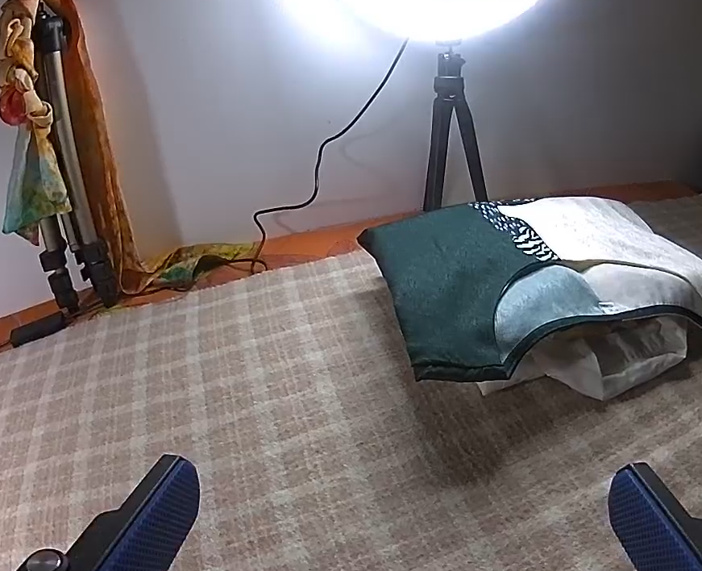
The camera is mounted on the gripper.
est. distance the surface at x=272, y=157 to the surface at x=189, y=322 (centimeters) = 20.3
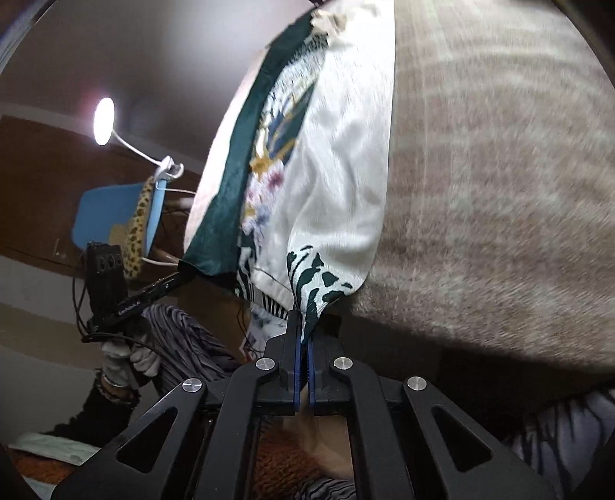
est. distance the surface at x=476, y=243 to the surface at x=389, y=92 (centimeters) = 10.6
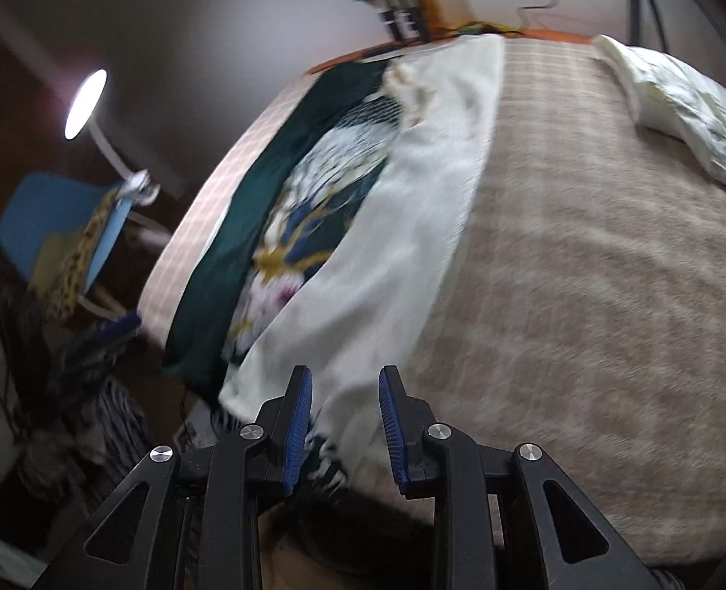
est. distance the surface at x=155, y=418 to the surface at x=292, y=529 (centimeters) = 68.1
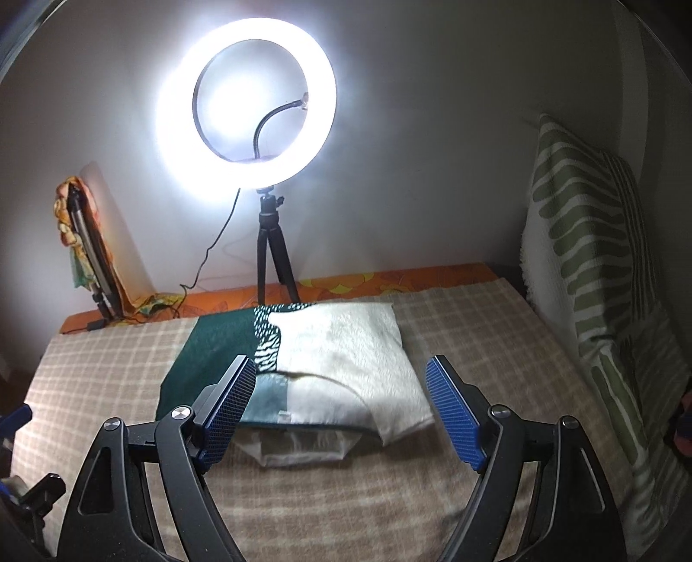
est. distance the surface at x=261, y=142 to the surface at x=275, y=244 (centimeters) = 16.1
